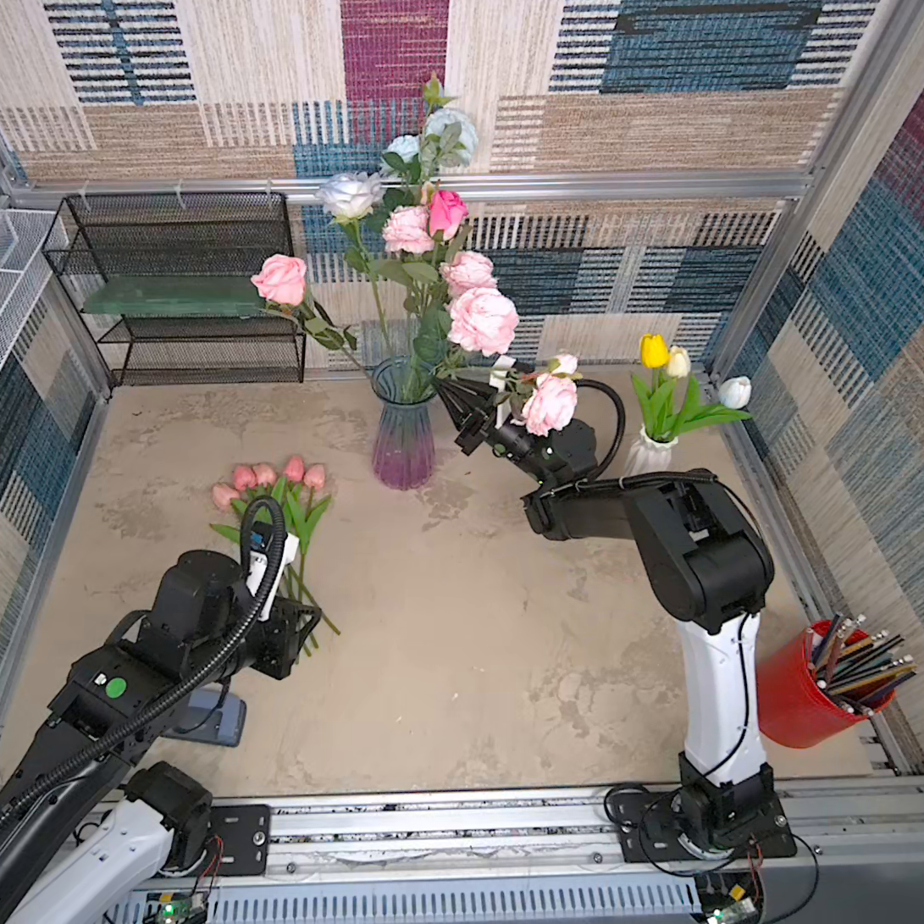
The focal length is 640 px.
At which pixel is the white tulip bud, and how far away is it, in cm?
(736, 391), 78.4 cm
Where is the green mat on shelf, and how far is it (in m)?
(118, 296), 1.003 m
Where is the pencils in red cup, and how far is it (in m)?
(855, 668), 0.755 m
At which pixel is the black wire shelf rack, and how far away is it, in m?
(166, 282), 1.084 m
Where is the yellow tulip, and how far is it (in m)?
(654, 353), 0.833 m
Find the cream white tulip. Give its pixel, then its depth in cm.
(678, 363), 83.2 cm
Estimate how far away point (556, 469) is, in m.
0.80
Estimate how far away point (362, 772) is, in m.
0.80
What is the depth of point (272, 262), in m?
0.73
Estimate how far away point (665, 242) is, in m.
1.07
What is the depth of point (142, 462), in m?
1.12
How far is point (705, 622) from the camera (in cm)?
58.1
